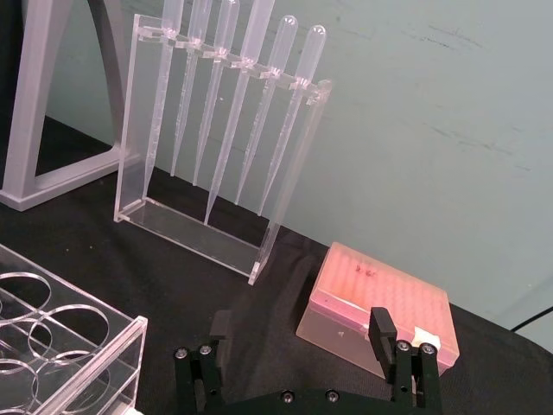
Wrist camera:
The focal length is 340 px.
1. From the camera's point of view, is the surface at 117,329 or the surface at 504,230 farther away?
That's the surface at 504,230.
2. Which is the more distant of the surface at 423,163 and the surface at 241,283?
That would be the surface at 423,163.
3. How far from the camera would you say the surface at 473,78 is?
Estimated at 0.511m.
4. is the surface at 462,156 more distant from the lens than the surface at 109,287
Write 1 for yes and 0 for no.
1
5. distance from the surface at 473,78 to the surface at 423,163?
The distance is about 0.150m.
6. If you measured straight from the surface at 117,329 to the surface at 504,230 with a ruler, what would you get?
Around 0.644m, point to point.
